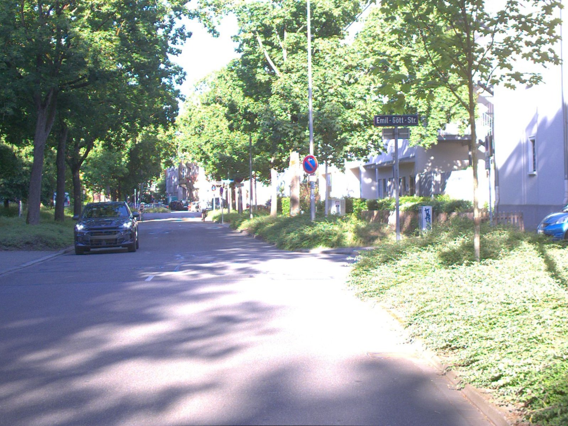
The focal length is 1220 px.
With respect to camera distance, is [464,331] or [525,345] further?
[464,331]

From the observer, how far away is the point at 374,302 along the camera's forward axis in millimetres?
17905

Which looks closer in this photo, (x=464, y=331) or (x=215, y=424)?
(x=215, y=424)

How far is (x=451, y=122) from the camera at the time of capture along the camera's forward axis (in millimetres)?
50548

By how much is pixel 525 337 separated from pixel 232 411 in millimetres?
2333

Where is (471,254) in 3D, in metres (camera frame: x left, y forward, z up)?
(-2.65, 17.23, -0.58)

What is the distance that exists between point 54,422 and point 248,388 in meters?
1.92

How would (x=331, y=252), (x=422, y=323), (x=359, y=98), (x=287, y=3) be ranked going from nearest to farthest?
(x=422, y=323), (x=331, y=252), (x=359, y=98), (x=287, y=3)

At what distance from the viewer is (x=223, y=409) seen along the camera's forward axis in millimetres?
8725

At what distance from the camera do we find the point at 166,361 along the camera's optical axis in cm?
1142

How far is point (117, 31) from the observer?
4220 centimetres

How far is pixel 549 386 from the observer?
7.50 meters

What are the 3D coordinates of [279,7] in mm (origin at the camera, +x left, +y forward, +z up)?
(173, 51444, 8647)

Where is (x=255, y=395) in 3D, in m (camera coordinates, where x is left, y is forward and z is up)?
(0.22, 9.41, -1.40)

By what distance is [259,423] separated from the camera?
8.23 metres

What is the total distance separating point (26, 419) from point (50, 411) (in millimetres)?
337

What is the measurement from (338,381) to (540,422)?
301 cm

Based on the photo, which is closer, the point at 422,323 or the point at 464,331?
the point at 464,331

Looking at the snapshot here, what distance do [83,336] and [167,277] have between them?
32.6 feet

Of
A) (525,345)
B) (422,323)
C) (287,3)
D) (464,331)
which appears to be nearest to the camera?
(525,345)

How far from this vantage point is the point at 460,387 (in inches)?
386

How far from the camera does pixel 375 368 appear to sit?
11.1 metres

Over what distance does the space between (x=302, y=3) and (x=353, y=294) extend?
31840mm
